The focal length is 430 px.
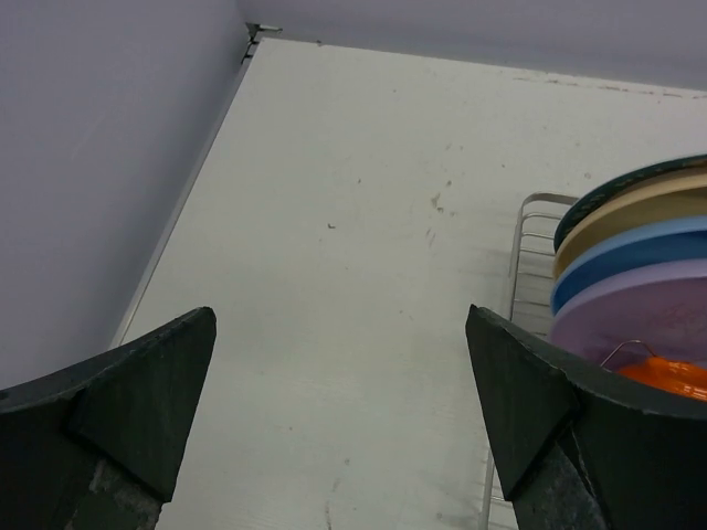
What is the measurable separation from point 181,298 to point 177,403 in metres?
0.382

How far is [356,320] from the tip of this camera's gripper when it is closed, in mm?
304

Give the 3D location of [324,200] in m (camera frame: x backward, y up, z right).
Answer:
(-0.513, 0.081, -0.043)

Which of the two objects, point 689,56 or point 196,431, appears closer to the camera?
point 196,431

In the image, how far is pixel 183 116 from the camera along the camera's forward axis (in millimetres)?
556

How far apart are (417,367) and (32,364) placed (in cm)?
36.7

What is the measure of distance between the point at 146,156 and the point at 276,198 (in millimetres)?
159

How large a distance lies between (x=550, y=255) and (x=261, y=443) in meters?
0.355

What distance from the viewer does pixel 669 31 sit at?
0.525 m

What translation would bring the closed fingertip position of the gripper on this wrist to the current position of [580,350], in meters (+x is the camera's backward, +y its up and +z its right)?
(-0.206, -0.044, 0.190)

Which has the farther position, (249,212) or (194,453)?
(249,212)

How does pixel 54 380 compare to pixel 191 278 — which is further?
pixel 191 278

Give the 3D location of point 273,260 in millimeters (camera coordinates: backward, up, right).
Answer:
(-486, 10, -98)

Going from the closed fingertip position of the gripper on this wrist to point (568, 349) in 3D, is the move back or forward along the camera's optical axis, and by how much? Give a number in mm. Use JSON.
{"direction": "forward", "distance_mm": 206}

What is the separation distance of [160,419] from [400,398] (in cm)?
33.0

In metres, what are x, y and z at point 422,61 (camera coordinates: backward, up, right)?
(-0.594, 0.288, 0.086)

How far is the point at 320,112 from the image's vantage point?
56.9 cm

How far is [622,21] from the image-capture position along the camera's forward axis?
0.527 meters

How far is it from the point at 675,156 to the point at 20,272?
0.701 meters

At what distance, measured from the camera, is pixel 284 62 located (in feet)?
2.004

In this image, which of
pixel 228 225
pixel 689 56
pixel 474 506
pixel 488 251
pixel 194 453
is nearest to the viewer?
pixel 474 506

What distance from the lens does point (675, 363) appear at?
0.332 metres

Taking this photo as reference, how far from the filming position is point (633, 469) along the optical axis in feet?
0.201

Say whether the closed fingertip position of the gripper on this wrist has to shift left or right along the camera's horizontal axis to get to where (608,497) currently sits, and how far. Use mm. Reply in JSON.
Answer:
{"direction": "right", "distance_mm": 48}

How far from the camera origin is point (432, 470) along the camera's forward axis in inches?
15.32

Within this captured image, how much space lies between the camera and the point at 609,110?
0.540 m

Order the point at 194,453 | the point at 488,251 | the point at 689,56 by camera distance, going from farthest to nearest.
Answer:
the point at 689,56 → the point at 488,251 → the point at 194,453
